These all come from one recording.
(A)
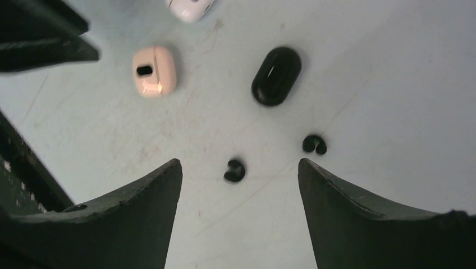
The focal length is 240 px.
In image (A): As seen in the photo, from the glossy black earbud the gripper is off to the left.
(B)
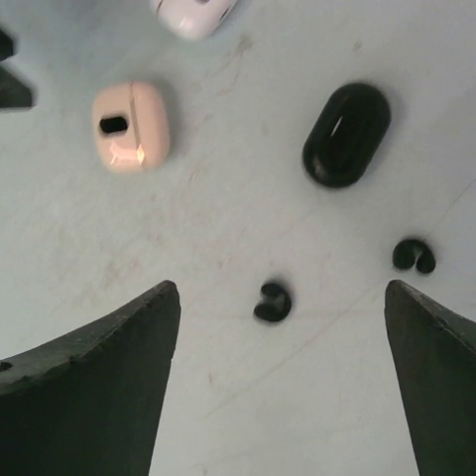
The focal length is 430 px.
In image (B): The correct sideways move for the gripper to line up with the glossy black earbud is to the right.
